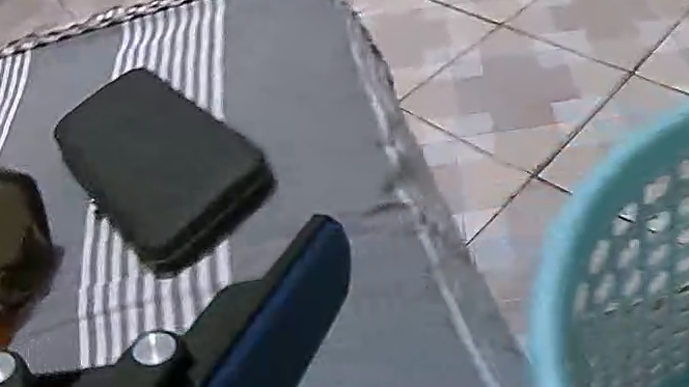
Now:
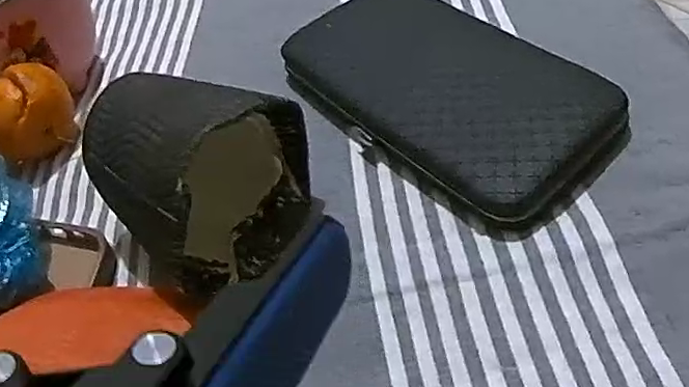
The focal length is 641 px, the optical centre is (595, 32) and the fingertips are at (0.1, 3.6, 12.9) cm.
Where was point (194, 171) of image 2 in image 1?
out of view
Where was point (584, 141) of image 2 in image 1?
[220, 199]
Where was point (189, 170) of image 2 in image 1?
out of view
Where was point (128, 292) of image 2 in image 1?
out of view
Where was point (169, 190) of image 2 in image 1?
out of view
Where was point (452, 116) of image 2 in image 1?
[142, 181]
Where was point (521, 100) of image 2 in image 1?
[188, 166]
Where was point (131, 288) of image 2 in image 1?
out of view
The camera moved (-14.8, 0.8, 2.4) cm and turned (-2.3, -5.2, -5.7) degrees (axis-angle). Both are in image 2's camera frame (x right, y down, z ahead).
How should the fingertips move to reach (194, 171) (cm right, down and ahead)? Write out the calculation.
Match in image 1: out of view, so can't triangulate
Depth ≈ 16.3 cm
Right of the camera ≈ -12.1 cm
Down from the camera ≈ 4.2 cm
Offset = (right, down, depth) − fingertips = (-12.1, 4.2, 16.3) − (0.1, 3.6, 12.9) = (-12.2, 0.6, 3.4) cm
Between the fingers? no
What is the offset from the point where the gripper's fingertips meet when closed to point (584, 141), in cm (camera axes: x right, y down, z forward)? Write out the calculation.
Match in image 1: (220, 199)
Lens distortion: too large to triangulate
Depth ≈ 23.8 cm
Right of the camera = (x − centre x) × depth / focal length = (584 − 595) × 23.8 / 641 = -0.4 cm
Down from the camera = (y − centre y) × depth / focal length = (141 − 32) × 23.8 / 641 = 4.0 cm
Offset = (right, down, depth) − fingertips = (-0.4, 4.0, 23.8) − (0.1, 3.6, 12.9) = (-0.5, 0.4, 10.9) cm
Between the fingers? no
